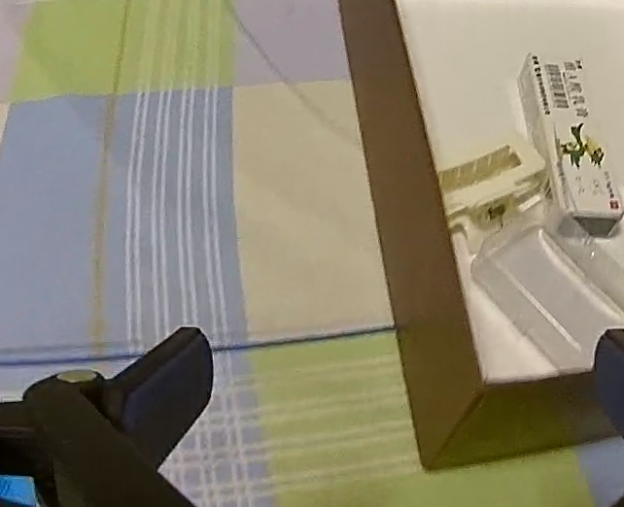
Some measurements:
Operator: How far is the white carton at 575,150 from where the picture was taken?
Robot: The camera is 15.8 inches from the white carton at 575,150.
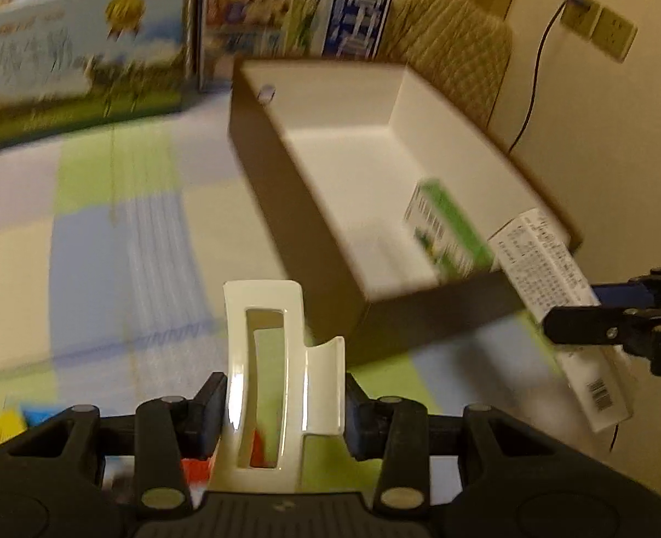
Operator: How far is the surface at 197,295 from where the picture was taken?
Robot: The camera is 13.7 inches from the surface at 197,295.
